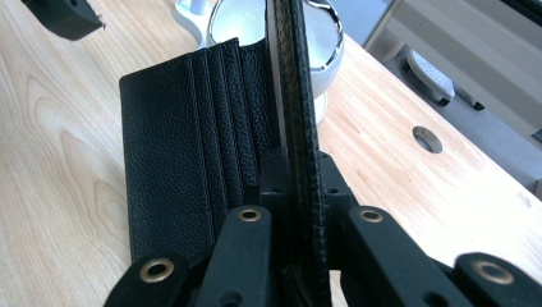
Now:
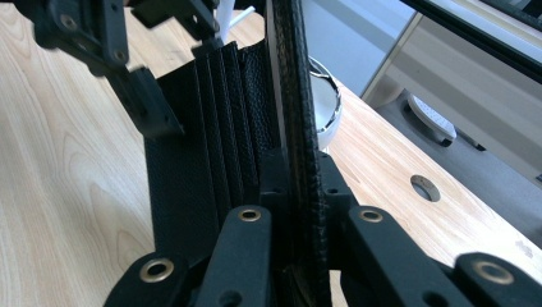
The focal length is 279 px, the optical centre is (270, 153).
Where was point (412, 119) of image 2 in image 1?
[410, 78]
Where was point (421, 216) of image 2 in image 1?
[422, 168]
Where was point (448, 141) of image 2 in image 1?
[445, 100]
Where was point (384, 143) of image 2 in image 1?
[385, 93]
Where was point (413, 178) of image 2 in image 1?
[415, 129]
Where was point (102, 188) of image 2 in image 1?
[75, 136]
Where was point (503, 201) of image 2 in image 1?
[495, 160]
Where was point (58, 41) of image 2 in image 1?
moved
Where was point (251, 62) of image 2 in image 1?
moved
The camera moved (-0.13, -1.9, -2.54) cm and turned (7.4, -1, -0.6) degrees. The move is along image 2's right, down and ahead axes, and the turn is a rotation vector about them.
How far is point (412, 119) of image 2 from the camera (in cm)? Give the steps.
Same point in image 1: (410, 78)
Lens distortion: small
With the camera's turn undone = (410, 78) rotated by (-7.4, 1, 0.6) degrees = (413, 117)
Shift in y = 117 − 119 = -2 px, too small to triangulate
Depth ≈ 179.8 cm
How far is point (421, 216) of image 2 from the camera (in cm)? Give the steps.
Same point in image 1: (422, 168)
Lens distortion: small
With the camera's turn undone = (422, 168) rotated by (-7.4, 1, 0.6) degrees = (431, 207)
Shift in x = 431 − 421 = 10 px
Pixels from centre = 431 − 270 = 161 px
Depth = (focal length × move right − pixels from centre × move ahead) ÷ shift = (279 × (-0.13) − 161 × (-2.54)) ÷ 10 = (-36.27 − (-408.94)) ÷ 10 = 372.67 ÷ 10 = 37.3 cm
